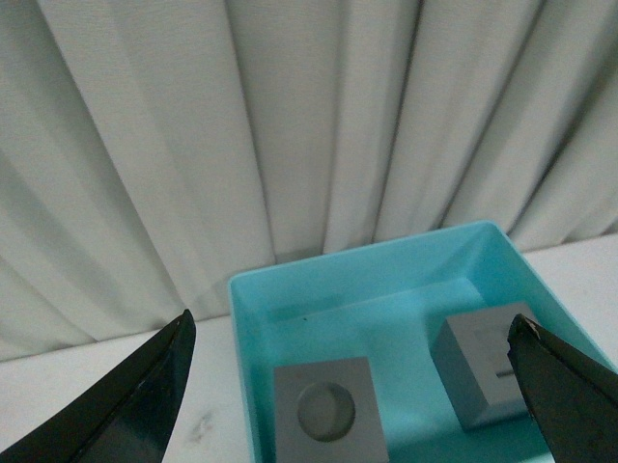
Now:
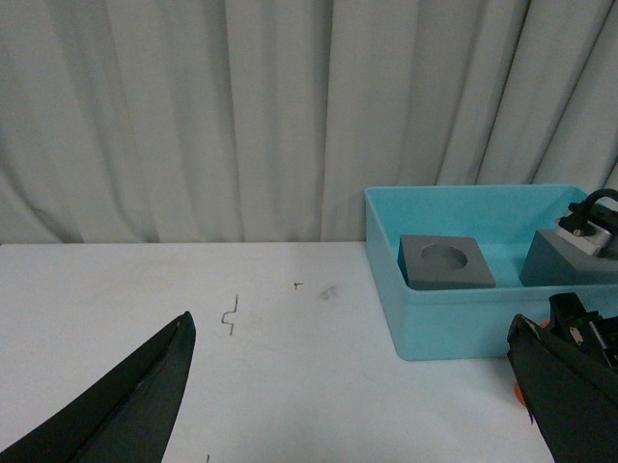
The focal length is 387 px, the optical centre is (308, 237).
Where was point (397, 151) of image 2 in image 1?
[259, 231]
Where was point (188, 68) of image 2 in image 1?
out of view
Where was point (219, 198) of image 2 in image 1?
[30, 316]
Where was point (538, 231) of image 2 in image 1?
[446, 320]
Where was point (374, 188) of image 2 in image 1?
[238, 277]
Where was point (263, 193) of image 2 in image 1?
[89, 304]
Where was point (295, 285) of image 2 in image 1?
hidden
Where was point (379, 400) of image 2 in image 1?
out of view
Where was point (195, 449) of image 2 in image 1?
out of view
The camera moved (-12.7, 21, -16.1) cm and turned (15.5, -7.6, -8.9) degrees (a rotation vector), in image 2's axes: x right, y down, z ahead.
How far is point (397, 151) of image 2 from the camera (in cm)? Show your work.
Match in image 1: (259, 231)
Lens distortion: small
With the camera's turn undone = (259, 231) rotated by (-15.5, 7.6, 8.9) degrees = (303, 333)
Parallax in y = 333 - 151 = 182 px
Pixels from centre = 333 - 237 = 96 px
Depth = (focal length × move down - pixels from centre × move ahead) / parallax = (387 × 21 - 96 × (-16.1)) / 182 = (8127 - (-1545.6)) / 182 = 9672.6 / 182 = 53.1 cm
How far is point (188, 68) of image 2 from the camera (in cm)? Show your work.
Match in image 1: out of view, so can't triangulate
Estimated depth ≈ 46.4 cm
